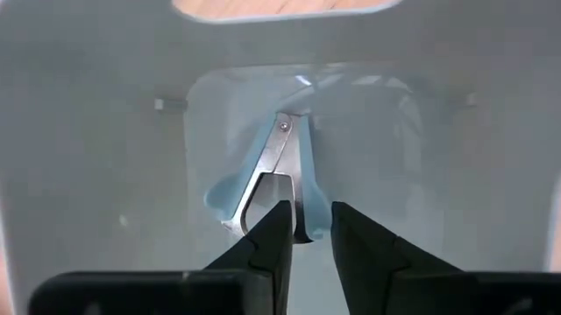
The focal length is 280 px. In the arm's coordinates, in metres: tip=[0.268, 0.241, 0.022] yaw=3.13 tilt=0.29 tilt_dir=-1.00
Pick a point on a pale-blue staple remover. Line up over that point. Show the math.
Pale-blue staple remover: at (276, 175)
Spot straight below the gripper: (309, 208)
Gap right in the picture: about -0.014 m
Gap up in the picture: about 0.012 m
Picture right, in the arm's axes = (cos(yaw), sin(yaw)) = (cos(3.13), sin(3.13)) = (-1.000, 0.012)
Picture up, in the arm's axes = (-sin(yaw), cos(yaw)) = (-0.012, -1.000)
Move = gap right * picture right + gap up * picture up = -0.014 * (-1.000, 0.012) + 0.012 * (-0.012, -1.000) = (0.014, -0.012) m
Target = tip + move = (0.268, 0.241) + (0.014, -0.012) = (0.282, 0.229) m
Length of the move = sqrt(0.014^2 + (-0.012)^2) = 0.018 m
Lined up already (within 0.02 m)? 0.018 < 0.02, so yes
